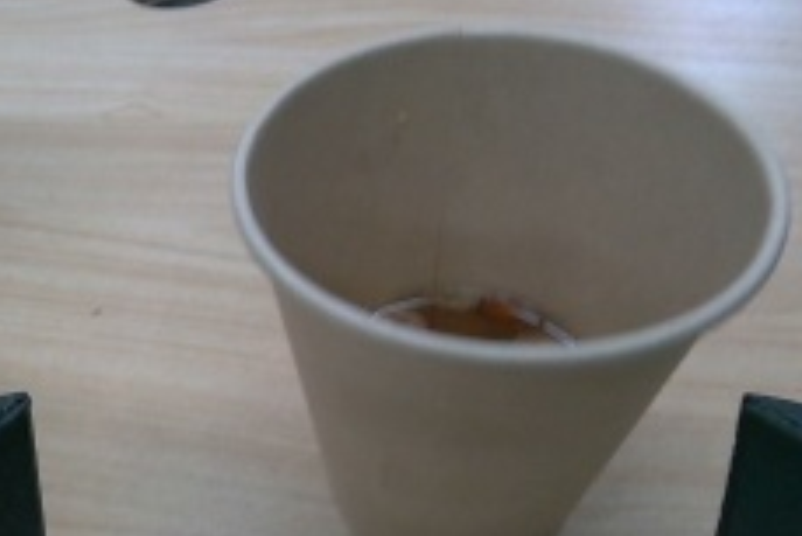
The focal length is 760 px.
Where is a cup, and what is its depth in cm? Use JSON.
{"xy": [509, 166], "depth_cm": 14.5}
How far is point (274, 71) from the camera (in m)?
0.278
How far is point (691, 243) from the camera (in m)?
0.122
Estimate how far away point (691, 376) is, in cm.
18.1
